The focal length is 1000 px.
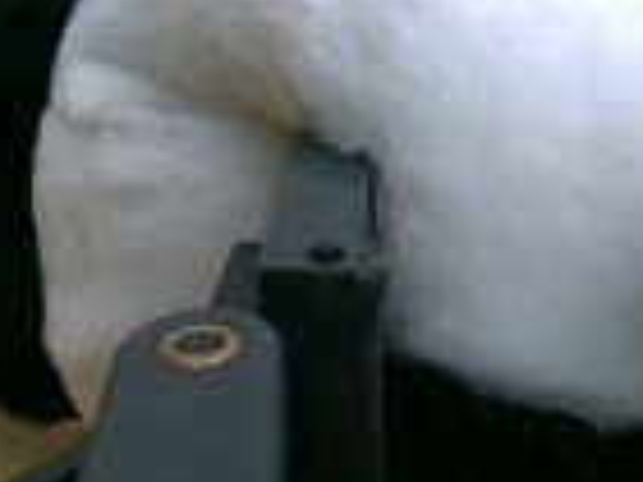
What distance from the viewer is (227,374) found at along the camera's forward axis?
7.0cm

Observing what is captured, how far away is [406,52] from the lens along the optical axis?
0.087 m

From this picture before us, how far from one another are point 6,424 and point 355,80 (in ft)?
0.586

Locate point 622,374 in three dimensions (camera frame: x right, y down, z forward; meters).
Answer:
(0.028, 0.012, 0.091)

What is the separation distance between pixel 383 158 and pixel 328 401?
2.4 centimetres

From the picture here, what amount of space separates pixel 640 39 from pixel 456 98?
17 millimetres

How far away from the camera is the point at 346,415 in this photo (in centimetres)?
8.1

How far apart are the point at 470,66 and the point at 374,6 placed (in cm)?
1.0

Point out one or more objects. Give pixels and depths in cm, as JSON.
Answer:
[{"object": "panda", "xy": [470, 16], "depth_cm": 8.4}]

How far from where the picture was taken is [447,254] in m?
0.091

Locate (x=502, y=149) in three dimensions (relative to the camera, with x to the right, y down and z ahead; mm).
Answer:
(16, -8, 86)

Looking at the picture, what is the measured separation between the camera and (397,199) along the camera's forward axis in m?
0.092

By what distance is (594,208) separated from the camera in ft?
0.286

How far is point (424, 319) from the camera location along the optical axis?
0.093 metres

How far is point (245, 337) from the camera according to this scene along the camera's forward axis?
0.074m
